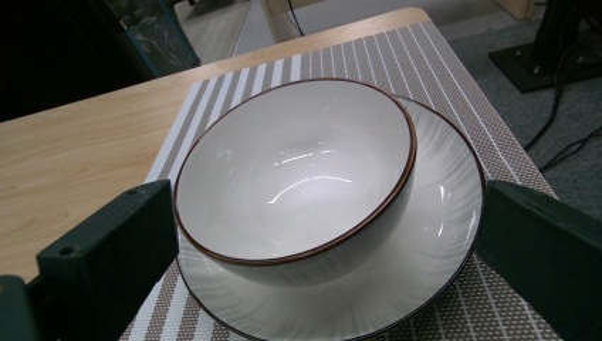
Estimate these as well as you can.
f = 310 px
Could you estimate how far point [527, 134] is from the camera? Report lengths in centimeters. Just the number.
100.1
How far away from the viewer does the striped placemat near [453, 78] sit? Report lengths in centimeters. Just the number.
26.4
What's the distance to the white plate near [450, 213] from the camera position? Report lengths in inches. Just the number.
6.5
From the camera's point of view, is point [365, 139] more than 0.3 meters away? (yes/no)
No
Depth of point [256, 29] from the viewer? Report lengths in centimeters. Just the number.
225.6
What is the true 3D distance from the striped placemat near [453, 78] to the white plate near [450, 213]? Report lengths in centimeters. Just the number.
15.2
